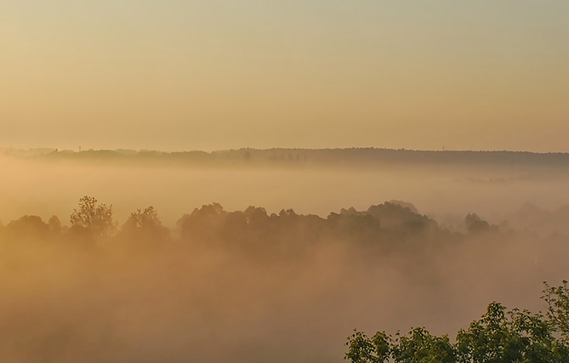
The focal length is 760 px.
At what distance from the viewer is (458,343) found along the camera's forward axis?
95.6 ft

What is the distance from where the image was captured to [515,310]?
31.8 metres

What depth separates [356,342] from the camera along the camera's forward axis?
101 feet

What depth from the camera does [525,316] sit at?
101ft

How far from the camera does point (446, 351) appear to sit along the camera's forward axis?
93.5 feet

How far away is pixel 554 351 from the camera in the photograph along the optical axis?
1119 inches

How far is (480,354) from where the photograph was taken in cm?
2860
